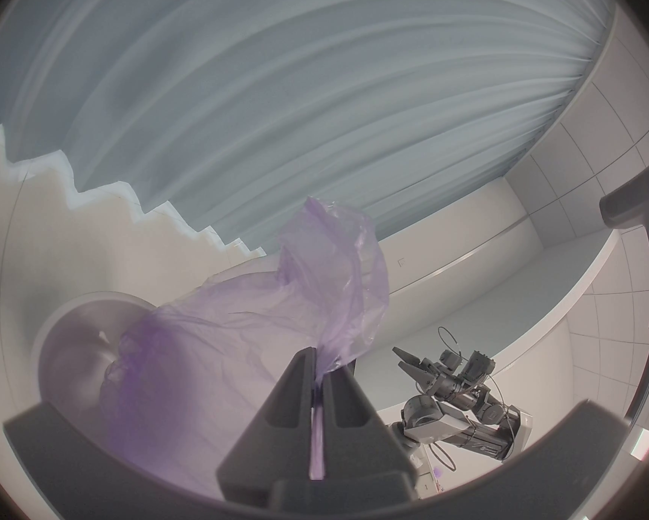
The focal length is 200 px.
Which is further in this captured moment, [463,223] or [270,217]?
[463,223]

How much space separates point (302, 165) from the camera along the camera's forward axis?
0.558 meters

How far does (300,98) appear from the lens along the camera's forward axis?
34.9 cm

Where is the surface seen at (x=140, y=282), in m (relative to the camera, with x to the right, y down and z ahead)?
(-0.482, 0.066, 0.386)

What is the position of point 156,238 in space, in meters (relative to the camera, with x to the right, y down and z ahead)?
(-0.523, -0.062, 0.479)

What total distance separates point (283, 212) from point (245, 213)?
0.515 ft

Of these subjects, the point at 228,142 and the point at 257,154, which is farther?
the point at 257,154

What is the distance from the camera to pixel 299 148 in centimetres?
51.8

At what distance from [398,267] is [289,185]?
1685mm

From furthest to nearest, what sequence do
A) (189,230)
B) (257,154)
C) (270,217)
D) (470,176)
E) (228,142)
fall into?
(470,176) → (270,217) → (189,230) → (257,154) → (228,142)

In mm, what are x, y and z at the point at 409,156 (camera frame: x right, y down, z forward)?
(384, -454, 759)

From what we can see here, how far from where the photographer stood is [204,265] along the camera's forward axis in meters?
0.669

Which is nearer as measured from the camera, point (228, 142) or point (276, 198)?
point (228, 142)

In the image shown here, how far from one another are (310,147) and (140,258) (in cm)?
58.7

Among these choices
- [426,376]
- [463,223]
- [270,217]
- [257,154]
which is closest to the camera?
[426,376]

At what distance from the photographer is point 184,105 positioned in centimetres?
28.1

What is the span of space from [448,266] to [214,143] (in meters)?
2.256

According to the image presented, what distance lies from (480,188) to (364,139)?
7.006 feet

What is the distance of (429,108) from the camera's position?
0.515 m

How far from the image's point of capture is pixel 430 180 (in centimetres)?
106.4

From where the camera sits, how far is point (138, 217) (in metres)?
0.425

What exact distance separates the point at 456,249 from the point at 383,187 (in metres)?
1.505

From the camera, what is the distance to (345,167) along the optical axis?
685 millimetres
